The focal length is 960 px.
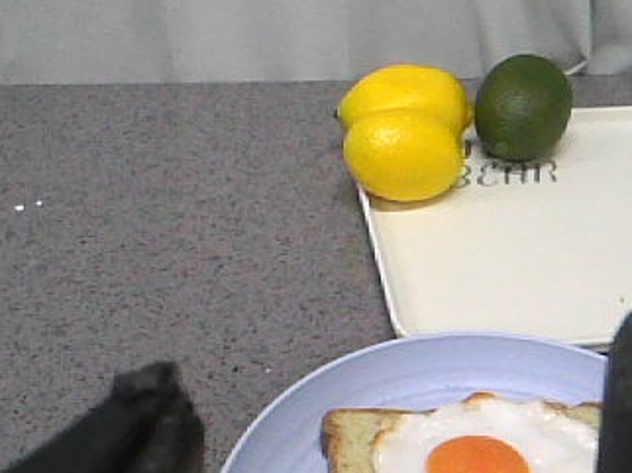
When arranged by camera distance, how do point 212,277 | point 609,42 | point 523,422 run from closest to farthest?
point 523,422 < point 212,277 < point 609,42

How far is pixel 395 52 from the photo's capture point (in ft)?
2.56

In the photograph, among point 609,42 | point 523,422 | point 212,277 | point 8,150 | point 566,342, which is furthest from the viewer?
point 609,42

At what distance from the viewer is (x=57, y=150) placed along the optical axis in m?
0.69

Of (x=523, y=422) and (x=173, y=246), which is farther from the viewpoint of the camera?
(x=173, y=246)

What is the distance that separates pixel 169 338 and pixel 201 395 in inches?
1.87

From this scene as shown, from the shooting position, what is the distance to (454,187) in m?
0.63

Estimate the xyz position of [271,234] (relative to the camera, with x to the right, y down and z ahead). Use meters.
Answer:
(-0.027, -0.001, 0.591)

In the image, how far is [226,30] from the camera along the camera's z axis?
2.491ft

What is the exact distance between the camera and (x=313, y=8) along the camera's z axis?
75.4 cm

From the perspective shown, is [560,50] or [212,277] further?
[560,50]

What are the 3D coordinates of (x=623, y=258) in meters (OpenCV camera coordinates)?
(0.183, 0.013, 0.558)

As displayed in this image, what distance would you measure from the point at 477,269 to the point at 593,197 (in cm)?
12.1

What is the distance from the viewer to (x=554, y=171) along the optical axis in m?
0.65

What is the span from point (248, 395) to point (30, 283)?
0.513 feet

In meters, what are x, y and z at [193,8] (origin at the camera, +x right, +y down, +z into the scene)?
(-0.093, -0.174, 0.747)

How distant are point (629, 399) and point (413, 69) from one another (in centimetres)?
55.9

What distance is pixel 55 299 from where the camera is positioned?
54.1cm

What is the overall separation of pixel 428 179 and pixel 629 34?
11.66 inches

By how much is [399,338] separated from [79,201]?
0.800 ft

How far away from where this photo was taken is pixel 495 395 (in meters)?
0.42

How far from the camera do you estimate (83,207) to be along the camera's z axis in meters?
0.62

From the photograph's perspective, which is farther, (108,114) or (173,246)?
(108,114)
